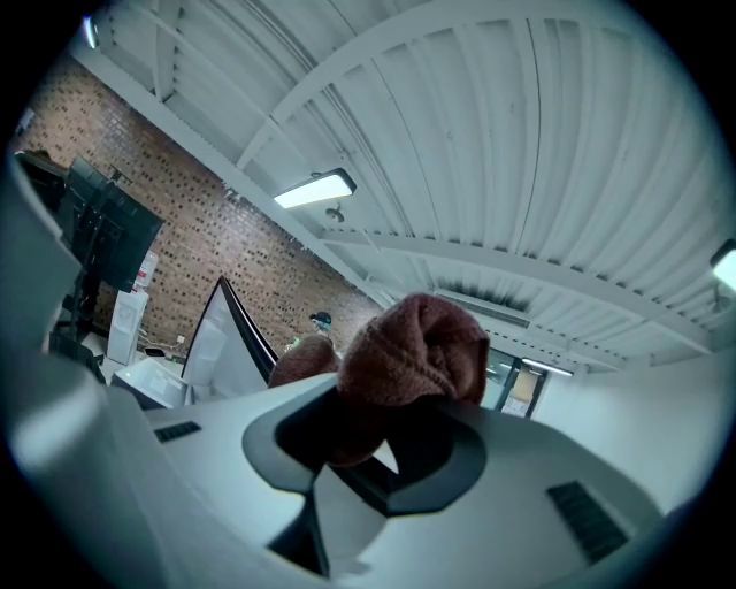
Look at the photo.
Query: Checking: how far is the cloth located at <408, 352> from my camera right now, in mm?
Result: roughly 68 mm
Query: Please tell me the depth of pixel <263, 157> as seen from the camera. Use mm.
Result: roughly 1515 mm
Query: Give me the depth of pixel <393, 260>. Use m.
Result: roughly 2.676 m
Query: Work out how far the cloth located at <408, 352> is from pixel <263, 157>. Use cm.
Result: roughly 242.9 cm
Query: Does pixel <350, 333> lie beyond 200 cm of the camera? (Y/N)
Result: Y
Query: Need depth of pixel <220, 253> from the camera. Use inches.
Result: roughly 69.6 in
